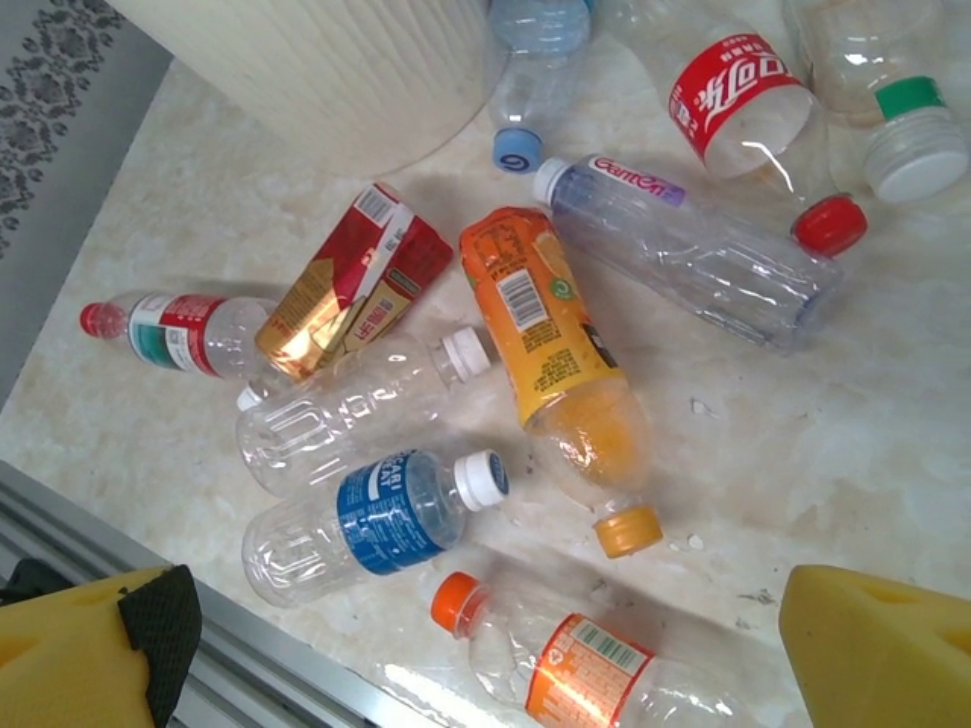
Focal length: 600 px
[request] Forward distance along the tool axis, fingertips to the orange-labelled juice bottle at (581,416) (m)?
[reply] 0.191
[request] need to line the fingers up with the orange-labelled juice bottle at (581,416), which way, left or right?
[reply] right
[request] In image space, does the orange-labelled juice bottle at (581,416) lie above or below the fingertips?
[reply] above
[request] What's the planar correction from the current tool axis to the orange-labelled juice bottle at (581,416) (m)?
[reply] 0.048 to the right, 0.078 down
